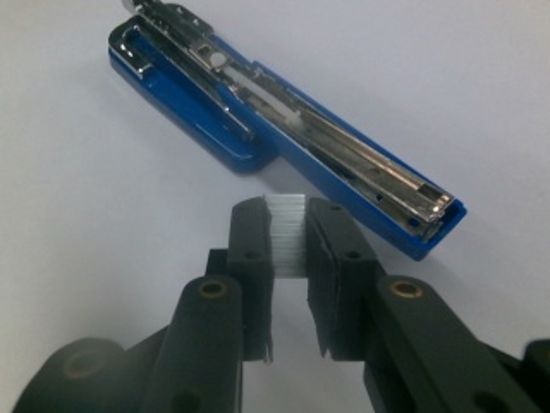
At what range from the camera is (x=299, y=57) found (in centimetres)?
22.3

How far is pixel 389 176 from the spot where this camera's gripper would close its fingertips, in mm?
48

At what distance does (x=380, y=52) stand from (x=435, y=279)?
137 millimetres

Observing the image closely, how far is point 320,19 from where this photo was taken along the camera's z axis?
0.784 feet

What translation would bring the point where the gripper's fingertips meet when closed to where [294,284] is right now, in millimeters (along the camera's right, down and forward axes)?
(6, 26, 42)

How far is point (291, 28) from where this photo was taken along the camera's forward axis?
9.31 inches

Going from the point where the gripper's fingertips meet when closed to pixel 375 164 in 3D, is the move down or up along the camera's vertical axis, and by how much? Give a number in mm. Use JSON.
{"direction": "up", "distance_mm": 22}

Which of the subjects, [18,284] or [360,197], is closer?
[360,197]

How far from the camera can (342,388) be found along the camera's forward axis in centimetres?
13.6

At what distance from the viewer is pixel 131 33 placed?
21.2cm

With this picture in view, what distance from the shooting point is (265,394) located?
0.135 metres

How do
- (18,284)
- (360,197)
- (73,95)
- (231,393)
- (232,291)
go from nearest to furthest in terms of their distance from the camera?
(231,393) < (232,291) < (360,197) < (18,284) < (73,95)

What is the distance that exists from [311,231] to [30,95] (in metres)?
0.211

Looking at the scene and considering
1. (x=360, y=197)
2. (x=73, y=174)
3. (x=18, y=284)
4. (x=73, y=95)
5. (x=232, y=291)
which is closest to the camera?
(x=232, y=291)

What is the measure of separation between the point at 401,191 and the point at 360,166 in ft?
0.059

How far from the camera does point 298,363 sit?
0.140m

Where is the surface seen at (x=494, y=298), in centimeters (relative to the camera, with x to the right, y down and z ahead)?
(8.5, 3.6, 15.1)

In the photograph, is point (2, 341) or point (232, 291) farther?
point (2, 341)

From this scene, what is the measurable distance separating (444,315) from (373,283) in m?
0.014

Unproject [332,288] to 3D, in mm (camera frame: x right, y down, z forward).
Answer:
(12, 17, 77)

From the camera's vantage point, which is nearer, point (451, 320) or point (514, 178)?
point (451, 320)

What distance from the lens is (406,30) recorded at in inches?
9.10

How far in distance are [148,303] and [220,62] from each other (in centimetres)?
11.4

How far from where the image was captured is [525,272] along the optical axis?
15.5 cm

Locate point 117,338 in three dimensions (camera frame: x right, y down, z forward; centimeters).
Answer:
(-6.3, 5.3, 14.6)

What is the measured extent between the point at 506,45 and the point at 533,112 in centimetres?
5.1

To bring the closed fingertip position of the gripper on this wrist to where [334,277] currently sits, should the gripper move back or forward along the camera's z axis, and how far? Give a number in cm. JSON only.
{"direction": "back", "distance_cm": 3.7}
